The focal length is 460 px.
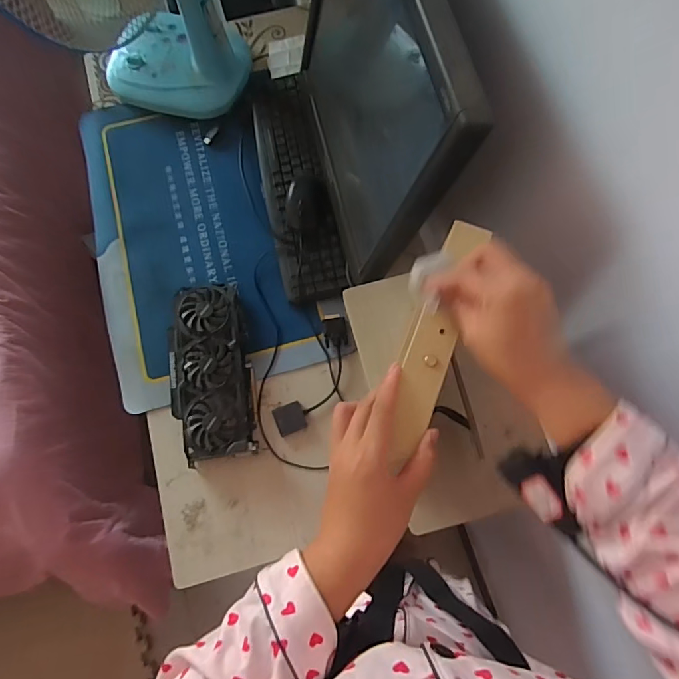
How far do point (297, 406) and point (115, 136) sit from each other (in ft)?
2.08

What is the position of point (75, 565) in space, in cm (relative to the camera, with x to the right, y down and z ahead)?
(-55.5, 47.4, 97.6)

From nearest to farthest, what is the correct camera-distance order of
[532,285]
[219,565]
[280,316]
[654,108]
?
[532,285] → [654,108] → [219,565] → [280,316]

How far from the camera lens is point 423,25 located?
0.42m

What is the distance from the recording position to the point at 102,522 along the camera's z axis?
997mm

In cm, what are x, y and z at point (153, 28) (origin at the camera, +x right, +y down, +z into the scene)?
(-36.1, -60.3, 87.4)

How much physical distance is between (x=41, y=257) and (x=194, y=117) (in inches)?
22.58

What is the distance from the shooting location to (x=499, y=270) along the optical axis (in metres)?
0.36

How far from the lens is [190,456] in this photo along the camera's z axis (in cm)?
71.1

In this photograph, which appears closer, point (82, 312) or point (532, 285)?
point (532, 285)

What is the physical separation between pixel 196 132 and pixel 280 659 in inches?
34.17

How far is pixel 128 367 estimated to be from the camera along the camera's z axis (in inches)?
29.95

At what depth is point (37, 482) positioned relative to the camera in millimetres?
885

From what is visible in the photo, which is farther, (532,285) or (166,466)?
(166,466)

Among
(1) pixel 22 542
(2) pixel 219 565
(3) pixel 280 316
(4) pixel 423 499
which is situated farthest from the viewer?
(1) pixel 22 542

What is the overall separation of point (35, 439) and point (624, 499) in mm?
1025

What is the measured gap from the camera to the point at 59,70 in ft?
4.89

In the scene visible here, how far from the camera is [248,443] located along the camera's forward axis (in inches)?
27.73

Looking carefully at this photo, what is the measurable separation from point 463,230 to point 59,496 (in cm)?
93.3

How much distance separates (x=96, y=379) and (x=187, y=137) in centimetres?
72.3

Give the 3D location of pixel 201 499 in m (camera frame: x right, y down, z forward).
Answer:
(-0.211, 0.244, 0.713)

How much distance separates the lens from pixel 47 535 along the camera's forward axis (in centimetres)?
92.7

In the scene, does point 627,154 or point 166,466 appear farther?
point 166,466
